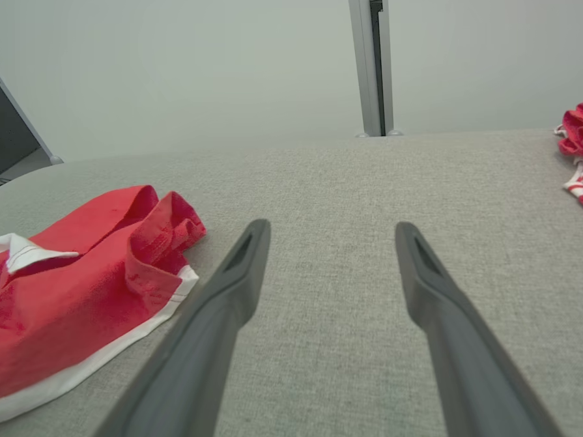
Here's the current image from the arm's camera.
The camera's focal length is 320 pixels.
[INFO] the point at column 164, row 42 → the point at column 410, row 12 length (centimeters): 50.7
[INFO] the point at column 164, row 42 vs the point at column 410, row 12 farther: point at column 164, row 42
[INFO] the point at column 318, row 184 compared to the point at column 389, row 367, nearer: point at column 389, row 367
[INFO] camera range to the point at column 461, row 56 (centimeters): 53.4
